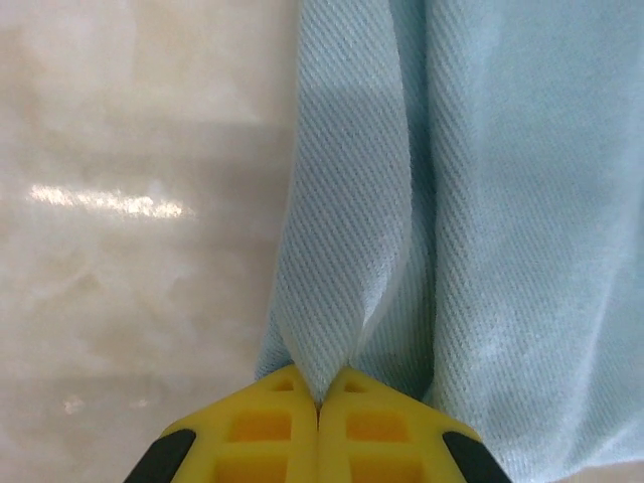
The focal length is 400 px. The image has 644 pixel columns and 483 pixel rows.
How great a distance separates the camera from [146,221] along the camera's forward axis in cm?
10.8

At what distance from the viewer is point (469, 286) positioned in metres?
0.105

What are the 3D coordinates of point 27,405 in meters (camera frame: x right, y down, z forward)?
(-0.078, 0.043, 0.106)

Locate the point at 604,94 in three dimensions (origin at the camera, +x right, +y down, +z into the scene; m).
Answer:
(0.092, -0.048, 0.125)

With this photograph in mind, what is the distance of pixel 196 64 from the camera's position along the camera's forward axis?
0.353ft

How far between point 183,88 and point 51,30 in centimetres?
3.5

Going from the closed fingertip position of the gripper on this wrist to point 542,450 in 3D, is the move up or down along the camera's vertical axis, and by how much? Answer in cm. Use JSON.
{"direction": "down", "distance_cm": 2.4}

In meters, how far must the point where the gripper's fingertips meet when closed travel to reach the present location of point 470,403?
0.042

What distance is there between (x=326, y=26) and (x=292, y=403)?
83mm

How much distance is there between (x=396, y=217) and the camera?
9.0 centimetres

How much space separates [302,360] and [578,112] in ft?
0.381

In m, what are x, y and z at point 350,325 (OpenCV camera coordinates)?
(0.008, 0.017, 0.084)

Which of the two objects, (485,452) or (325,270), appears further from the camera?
(325,270)

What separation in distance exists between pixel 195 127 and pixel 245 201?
2.4cm

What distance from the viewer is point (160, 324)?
0.365ft

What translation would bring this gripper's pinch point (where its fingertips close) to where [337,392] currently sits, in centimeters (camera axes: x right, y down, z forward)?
(0.4, -0.5, -1.6)

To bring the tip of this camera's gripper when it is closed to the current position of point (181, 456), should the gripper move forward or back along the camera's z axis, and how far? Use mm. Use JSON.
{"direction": "back", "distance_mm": 37}

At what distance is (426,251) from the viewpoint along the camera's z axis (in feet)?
0.370

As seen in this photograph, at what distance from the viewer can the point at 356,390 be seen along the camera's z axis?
0.080 meters

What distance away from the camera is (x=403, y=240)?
94 mm

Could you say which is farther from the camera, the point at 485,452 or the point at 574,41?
the point at 574,41

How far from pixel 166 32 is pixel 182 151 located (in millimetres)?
32

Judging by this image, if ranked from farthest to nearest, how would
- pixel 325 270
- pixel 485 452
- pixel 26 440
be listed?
1. pixel 26 440
2. pixel 325 270
3. pixel 485 452

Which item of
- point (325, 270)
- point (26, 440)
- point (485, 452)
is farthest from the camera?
point (26, 440)

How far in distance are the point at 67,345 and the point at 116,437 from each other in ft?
0.097

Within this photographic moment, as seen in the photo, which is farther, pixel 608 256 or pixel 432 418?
pixel 608 256

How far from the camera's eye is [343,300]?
8.4cm
